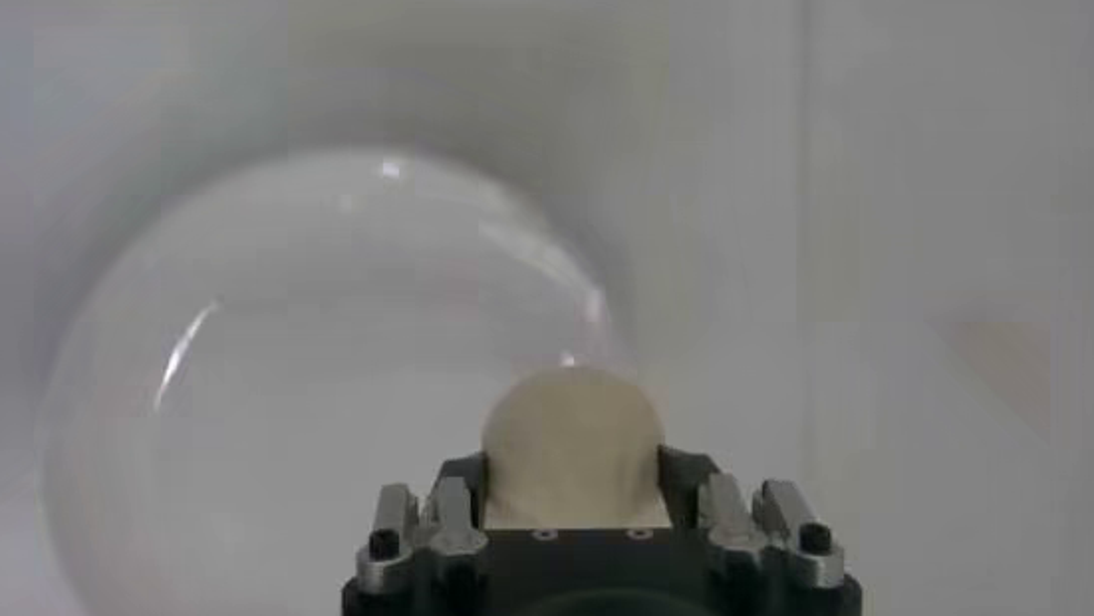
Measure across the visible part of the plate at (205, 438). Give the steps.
Physical span ≈ 30.2 cm
Edges: (87, 608), (491, 178)
Span in the image = √((491 − 87)² + (608 − 178)²) = 590 px
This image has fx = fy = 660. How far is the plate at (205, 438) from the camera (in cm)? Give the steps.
Distance = focal length × physical span ÷ span in the image = 660 × 30.2 ÷ 590 = 33.8 cm
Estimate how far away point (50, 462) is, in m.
0.311
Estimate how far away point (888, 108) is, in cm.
50.4
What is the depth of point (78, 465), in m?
0.317
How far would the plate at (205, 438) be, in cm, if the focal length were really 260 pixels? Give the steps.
Distance = focal length × physical span ÷ span in the image = 260 × 30.2 ÷ 590 = 13.3 cm
